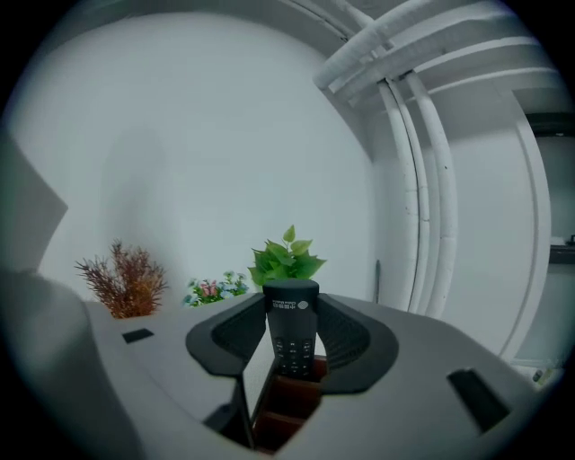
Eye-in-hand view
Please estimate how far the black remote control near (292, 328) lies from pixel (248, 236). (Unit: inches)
approx. 15.7 in
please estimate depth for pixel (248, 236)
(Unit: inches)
approx. 18.4 in
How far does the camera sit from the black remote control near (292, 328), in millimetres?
approx. 103 mm
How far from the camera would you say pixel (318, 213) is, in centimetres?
approx. 62.4 cm
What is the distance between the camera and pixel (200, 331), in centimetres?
approx. 4.8 cm
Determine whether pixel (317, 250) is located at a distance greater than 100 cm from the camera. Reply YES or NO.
NO
